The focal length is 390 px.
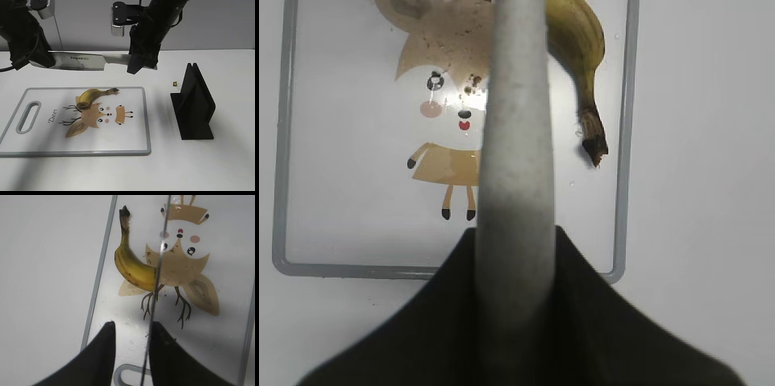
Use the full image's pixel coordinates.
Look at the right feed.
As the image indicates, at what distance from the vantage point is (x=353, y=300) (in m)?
0.271

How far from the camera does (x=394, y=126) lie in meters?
0.266

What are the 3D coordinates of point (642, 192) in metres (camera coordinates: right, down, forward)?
(0.087, 0.010, 0.279)

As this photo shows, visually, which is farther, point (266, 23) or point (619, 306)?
point (266, 23)

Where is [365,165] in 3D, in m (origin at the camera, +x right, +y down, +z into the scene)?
(-0.102, -0.008, 0.265)

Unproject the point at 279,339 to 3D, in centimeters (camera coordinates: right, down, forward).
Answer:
(-16.1, 10.9, 26.9)

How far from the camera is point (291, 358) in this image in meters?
0.269

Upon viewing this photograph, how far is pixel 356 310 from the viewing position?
0.271m

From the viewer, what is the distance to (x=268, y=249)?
267 mm

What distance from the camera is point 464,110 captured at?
0.268 meters

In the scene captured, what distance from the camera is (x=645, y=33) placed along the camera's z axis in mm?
276

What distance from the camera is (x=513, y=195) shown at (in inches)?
3.44

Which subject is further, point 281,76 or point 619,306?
point 281,76

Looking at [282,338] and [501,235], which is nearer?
[501,235]

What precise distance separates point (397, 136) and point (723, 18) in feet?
0.789

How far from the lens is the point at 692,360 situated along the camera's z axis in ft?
0.187

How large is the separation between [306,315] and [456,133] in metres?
0.159

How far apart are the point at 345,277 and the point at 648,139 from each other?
0.228 meters

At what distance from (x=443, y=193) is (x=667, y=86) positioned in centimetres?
17.2

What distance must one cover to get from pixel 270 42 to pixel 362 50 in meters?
0.060

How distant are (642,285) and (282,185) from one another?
255mm
